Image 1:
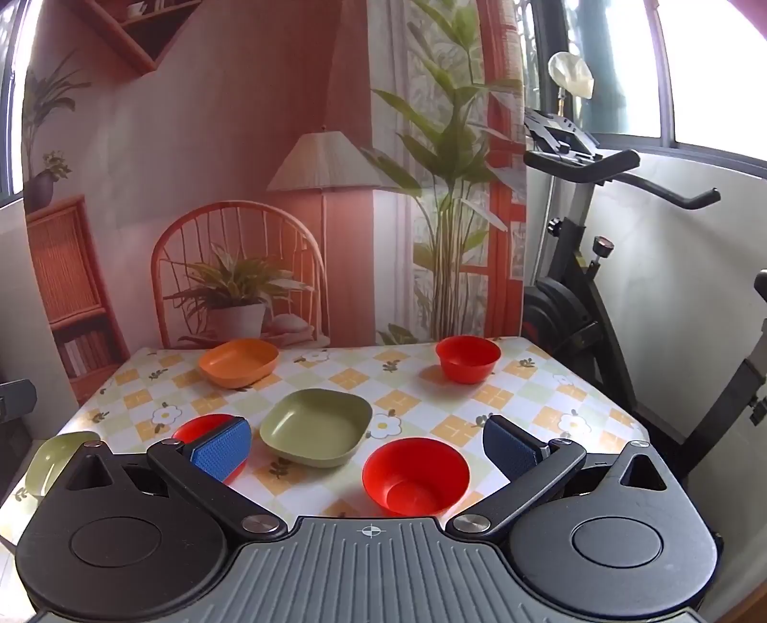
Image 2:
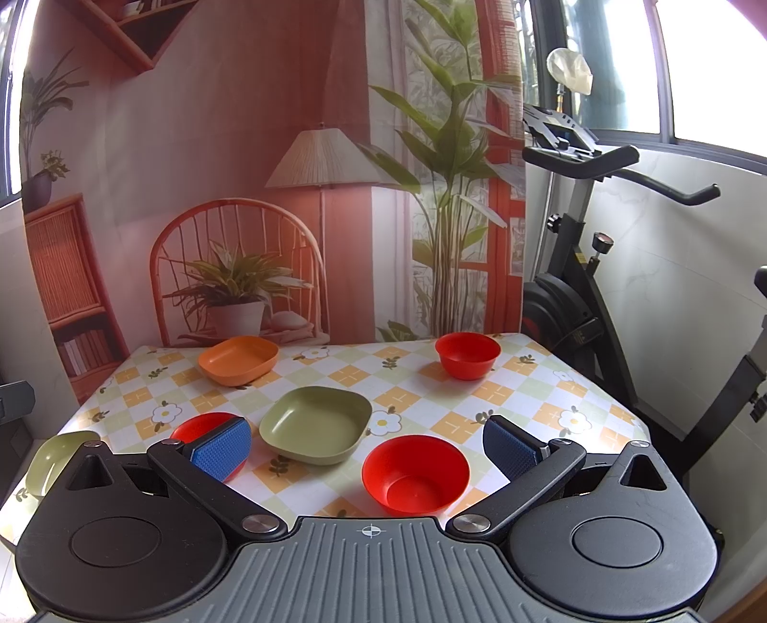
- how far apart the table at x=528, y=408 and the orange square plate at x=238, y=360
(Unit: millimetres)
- 553 millimetres
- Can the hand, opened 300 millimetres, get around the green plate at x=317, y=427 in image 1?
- yes
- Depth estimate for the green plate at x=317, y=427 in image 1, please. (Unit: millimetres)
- 521 millimetres
